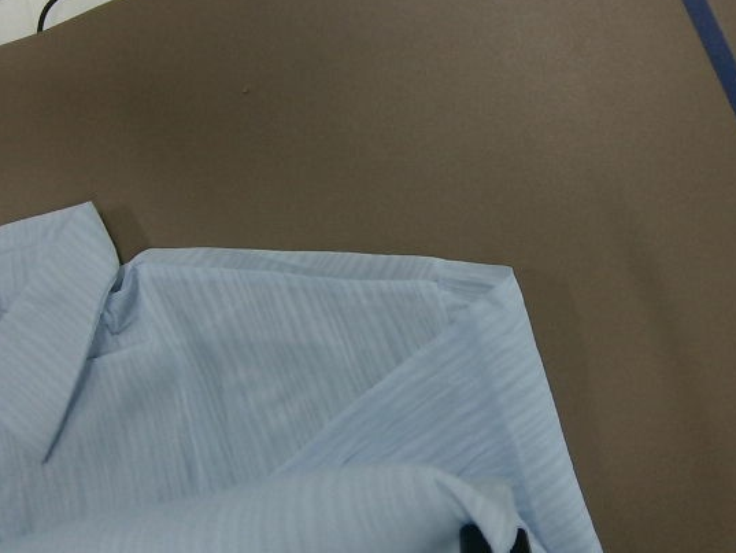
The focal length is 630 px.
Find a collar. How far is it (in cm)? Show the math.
Location: (58, 258)
Edge pixels: (58, 212), (58, 432)
Apparent size = 432 - 212 = 220 px
True size ≈ 10.7 cm
Depth = focal length * true size / apparent size = 630 * 10.7 / 220 = 30.6 cm
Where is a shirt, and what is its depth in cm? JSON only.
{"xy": [182, 387], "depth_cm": 29.4}
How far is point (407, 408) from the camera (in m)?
0.278
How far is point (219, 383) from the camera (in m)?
0.292
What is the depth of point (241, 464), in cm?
28.4
